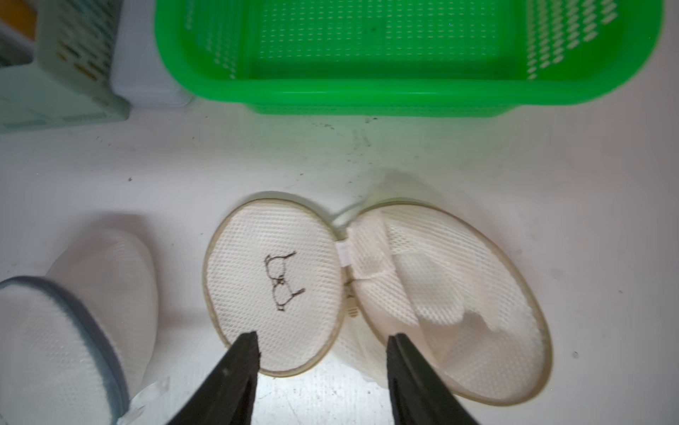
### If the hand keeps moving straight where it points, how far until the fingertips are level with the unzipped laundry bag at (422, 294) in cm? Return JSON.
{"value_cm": 12.2}

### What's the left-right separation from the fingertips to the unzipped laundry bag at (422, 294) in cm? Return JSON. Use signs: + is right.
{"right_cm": 9.5}

